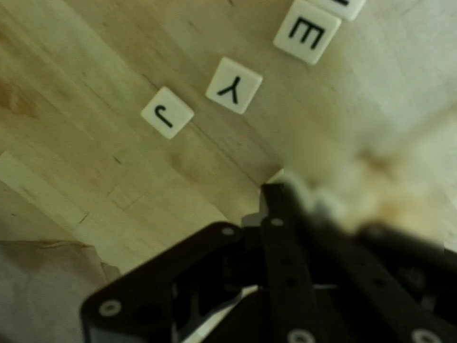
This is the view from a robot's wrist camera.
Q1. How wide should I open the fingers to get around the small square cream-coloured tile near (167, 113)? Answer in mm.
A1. 19

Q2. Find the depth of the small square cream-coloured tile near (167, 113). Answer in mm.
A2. 160

